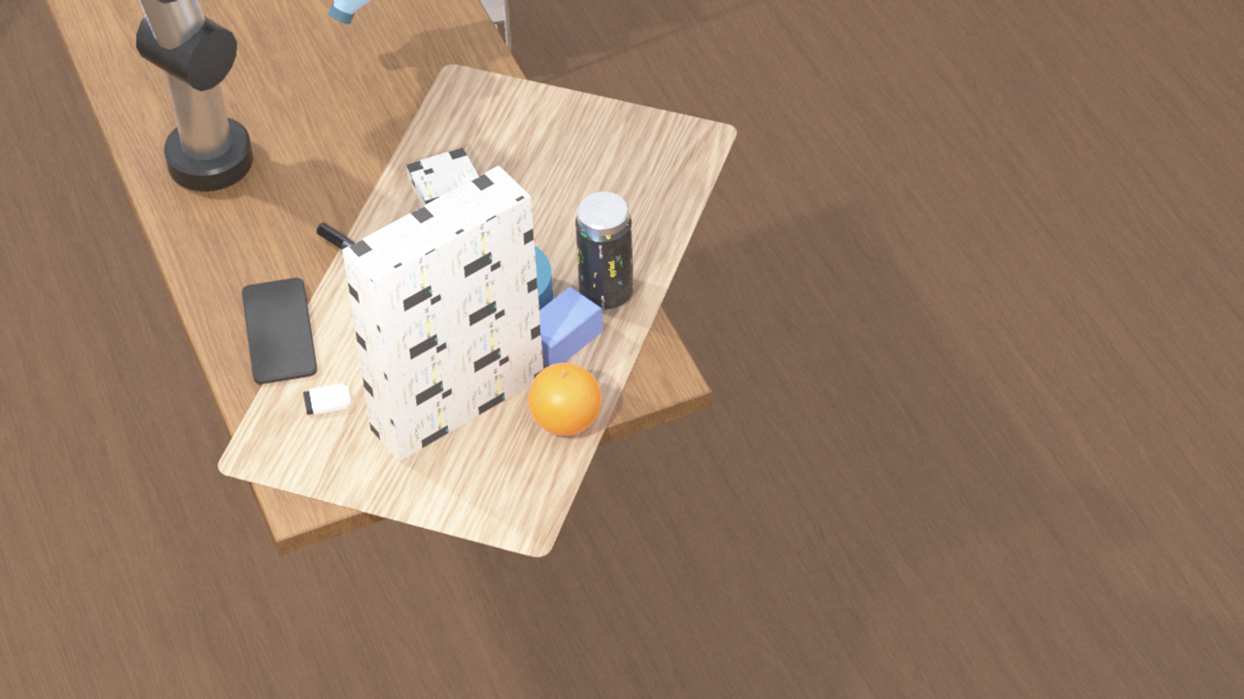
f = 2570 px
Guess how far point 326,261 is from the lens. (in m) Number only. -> 2.97
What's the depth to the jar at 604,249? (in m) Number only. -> 2.83
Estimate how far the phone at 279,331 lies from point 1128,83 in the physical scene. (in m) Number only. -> 2.01
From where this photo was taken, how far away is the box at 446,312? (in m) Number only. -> 2.66
